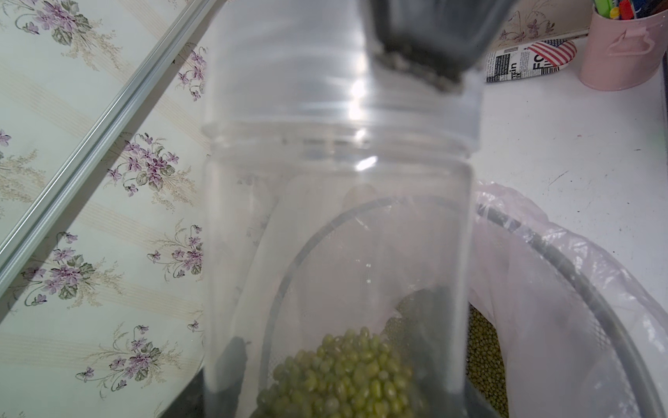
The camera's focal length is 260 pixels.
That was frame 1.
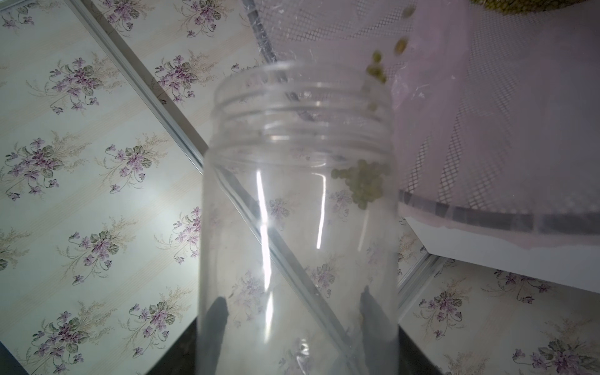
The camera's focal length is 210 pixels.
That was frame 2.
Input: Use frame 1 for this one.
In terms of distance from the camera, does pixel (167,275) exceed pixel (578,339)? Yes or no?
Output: yes
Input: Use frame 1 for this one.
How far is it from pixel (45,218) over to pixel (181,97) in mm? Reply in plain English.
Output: Roughly 307 millimeters in a straight line.
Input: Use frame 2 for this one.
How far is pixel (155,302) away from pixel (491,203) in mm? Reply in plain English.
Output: I get 676 millimeters.
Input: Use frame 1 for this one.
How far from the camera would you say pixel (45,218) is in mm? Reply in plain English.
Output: 390 millimeters or so.
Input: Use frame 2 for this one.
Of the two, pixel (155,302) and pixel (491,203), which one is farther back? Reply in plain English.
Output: Pixel (155,302), it's more distant.
